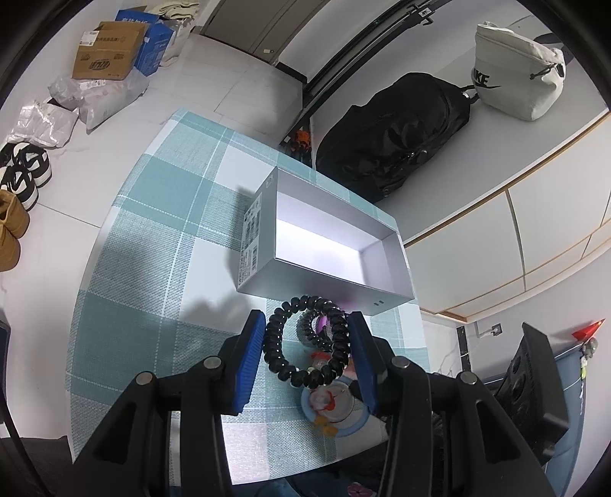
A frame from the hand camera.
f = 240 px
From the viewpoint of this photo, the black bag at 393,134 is 0.44 metres away.
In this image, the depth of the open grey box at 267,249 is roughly 0.16 metres.
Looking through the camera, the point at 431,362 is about 1.16 metres away.
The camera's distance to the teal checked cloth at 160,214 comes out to 0.17 metres.
